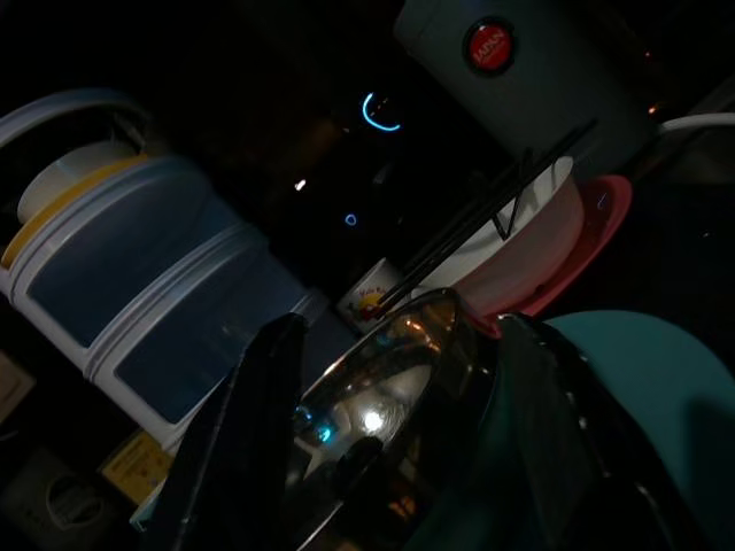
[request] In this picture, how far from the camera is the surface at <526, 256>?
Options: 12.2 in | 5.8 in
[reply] 12.2 in
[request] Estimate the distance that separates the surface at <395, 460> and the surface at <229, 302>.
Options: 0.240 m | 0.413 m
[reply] 0.413 m
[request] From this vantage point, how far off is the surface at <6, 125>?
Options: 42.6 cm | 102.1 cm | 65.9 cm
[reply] 42.6 cm
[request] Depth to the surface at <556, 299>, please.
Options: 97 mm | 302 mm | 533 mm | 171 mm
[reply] 302 mm
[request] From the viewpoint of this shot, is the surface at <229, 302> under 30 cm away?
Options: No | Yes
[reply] No
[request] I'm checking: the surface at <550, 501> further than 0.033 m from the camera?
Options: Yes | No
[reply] Yes
